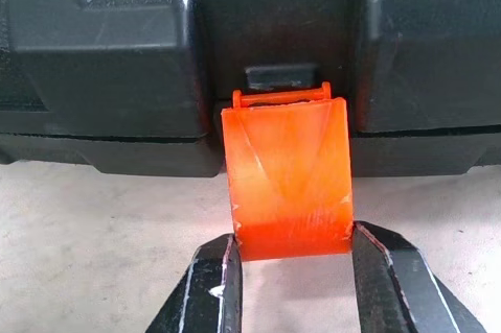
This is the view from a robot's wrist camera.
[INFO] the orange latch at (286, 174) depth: 3 inches
